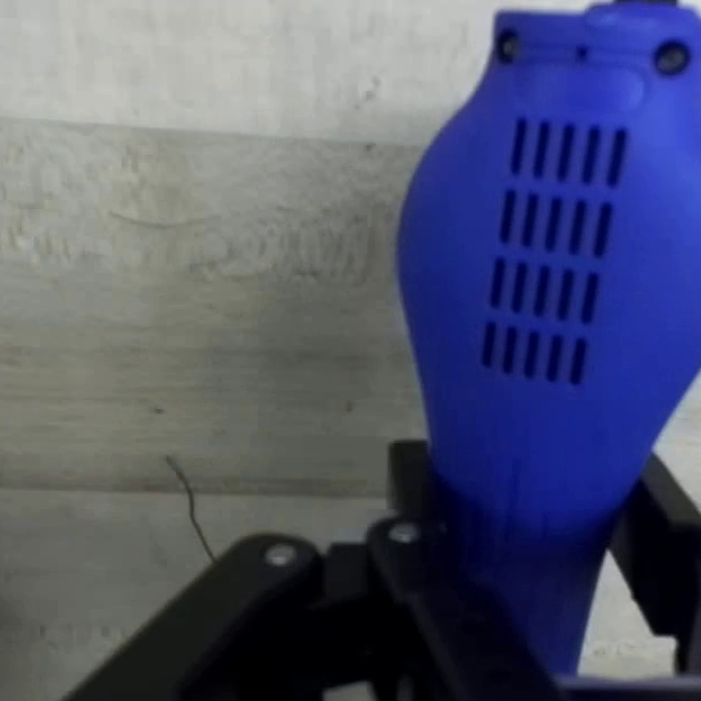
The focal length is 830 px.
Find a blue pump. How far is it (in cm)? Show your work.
Pixel: (576, 228)
Endpoints: (398, 243), (697, 373)
Size in the image = sqrt((697 - 398)**2 + (373 - 243)**2) = 326 px
Real size ~ 5.2 cm
Depth = focal length * real size / size in the image = 830 * 5.2 / 326 = 13.2 cm
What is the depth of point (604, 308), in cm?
12.3
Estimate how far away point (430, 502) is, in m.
0.140
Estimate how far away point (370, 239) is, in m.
0.193
